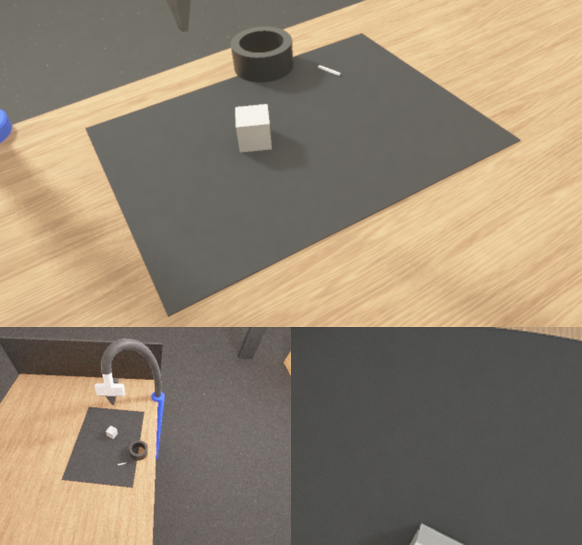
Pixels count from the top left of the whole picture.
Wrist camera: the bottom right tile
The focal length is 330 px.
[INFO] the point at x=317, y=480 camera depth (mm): 291
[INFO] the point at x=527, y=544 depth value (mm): 285
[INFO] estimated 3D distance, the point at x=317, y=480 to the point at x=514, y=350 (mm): 209
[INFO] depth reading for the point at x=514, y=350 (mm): 277
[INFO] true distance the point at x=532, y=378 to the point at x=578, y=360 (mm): 48
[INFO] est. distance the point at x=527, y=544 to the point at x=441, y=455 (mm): 115
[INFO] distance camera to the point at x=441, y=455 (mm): 285
